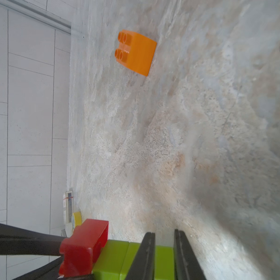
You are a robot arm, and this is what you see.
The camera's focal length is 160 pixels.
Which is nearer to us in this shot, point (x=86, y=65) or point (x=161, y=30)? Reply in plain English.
Should be point (x=161, y=30).
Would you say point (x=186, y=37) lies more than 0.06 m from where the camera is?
yes
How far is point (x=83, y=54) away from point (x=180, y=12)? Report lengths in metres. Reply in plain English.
Roughly 0.374 m in a straight line.
